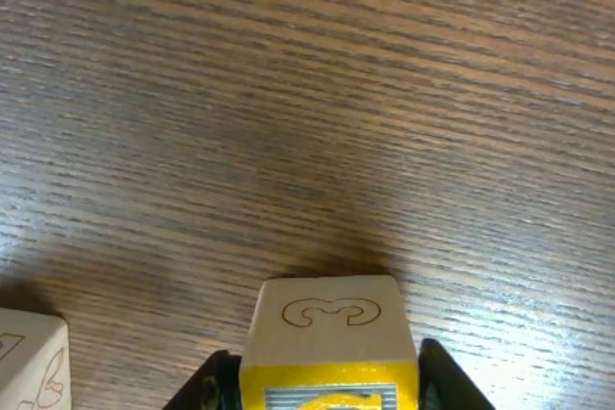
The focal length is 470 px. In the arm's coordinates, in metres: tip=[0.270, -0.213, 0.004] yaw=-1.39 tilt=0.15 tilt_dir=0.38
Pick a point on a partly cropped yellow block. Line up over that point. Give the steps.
Partly cropped yellow block: pixel (330, 359)
Spot straight below the gripper: (309, 374)
Offset right in the image ≈ 0.004 m
Offset up in the image ≈ 0.014 m
Image right, in the arm's axes = (cos(yaw), sin(yaw)) = (cos(-1.39), sin(-1.39)) = (0.180, -0.984)
Image up, in the arm's axes = (-sin(yaw), cos(yaw)) = (0.984, 0.180)
Move = offset right × image right + offset up × image up = 0.004 × (0.180, -0.984) + 0.014 × (0.984, 0.180) = (0.014, -0.001) m
Goal = tip + move = (0.270, -0.213) + (0.014, -0.001) = (0.284, -0.214) m
Length of the move = √(0.014² + (-0.001)²) = 0.014 m
Lined up before the move (within 0.02 m)? 0.014 < 0.02, so yes
